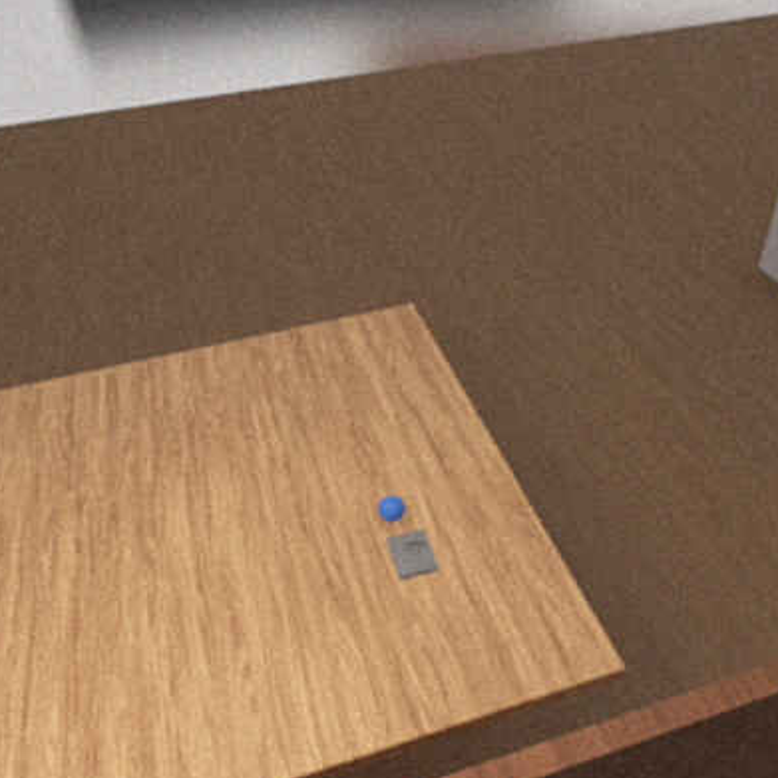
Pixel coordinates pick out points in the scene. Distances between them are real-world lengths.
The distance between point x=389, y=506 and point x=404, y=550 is 7.4 cm.
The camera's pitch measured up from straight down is 52 degrees.
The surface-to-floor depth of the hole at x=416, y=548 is 0.7 cm.
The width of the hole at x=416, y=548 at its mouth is 3.1 cm.
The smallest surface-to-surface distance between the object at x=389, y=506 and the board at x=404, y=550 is 2.6 cm.
